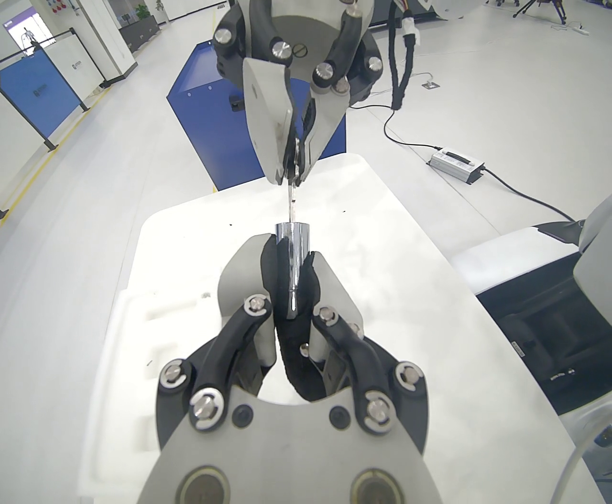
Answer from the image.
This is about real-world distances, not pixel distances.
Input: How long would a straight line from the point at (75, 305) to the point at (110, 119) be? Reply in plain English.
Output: The distance is about 332.6 centimeters.
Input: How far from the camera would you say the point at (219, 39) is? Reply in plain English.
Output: Maybe 10.7 centimeters.
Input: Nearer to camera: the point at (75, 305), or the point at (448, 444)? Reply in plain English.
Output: Closer: the point at (448, 444)
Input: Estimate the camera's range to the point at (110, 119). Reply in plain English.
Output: I'd say 318.7 centimeters.
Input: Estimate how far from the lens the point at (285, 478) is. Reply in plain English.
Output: Close to 4.6 centimeters.
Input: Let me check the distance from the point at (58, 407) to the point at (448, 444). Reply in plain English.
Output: My estimate is 153.4 centimeters.
